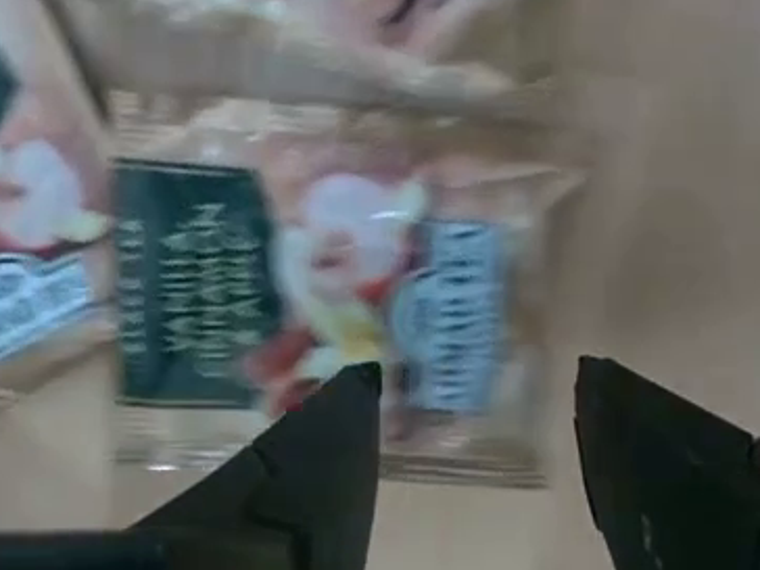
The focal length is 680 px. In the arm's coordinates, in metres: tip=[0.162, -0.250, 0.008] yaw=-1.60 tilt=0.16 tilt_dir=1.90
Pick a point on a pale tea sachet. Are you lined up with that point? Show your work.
Pale tea sachet: pixel (320, 303)
Going straight down, the gripper lands at: (476, 337)
Gap right in the picture ≈ -0.027 m
Gap up in the picture ≈ 0.006 m
Picture right, in the arm's axes = (cos(yaw), sin(yaw)) = (cos(-1.60), sin(-1.60)) = (-0.029, -1.000)
Picture up, in the arm's axes = (-sin(yaw), cos(yaw)) = (1.000, -0.029)
Move = gap right × picture right + gap up × picture up = -0.027 × (-0.029, -1.000) + 0.006 × (1.000, -0.029) = (0.007, 0.027) m
Goal = tip + move = (0.162, -0.250) + (0.007, 0.027) = (0.169, -0.223) m
Length of the move = √(0.007² + 0.027²) = 0.028 m
Lined up (within 0.02 m)? 0.028 ≥ 0.02, so no
